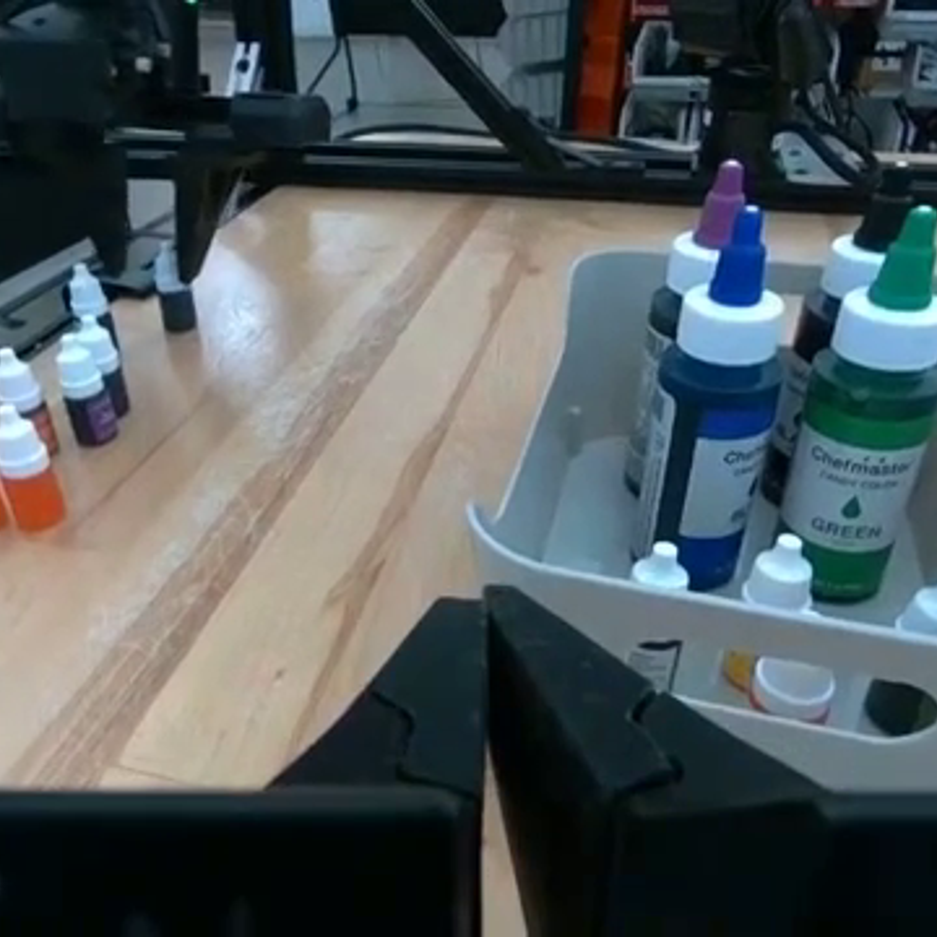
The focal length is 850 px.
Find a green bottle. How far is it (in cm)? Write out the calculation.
Position in the image: (878, 376)
Edges: (809, 383), (933, 422)
Size in pixels = √((933 − 809)² + (422 − 383)²) = 130 px
True size ≈ 3.4 cm
Distance from the camera = focal length × true size ÷ size in pixels = 850 × 3.4 ÷ 130 = 22.2 cm
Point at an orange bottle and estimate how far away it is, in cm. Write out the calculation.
Position in the image: (22, 454)
Edges: (3, 407), (46, 527)
Size in pixels = √((46 − 3)² + (527 − 407)²) = 127 px
True size ≈ 4.7 cm
Distance from the camera = focal length × true size ÷ size in pixels = 850 × 4.7 ÷ 127 = 31.5 cm
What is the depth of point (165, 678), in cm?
25.8
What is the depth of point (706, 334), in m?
0.227
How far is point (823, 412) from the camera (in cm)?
23.6
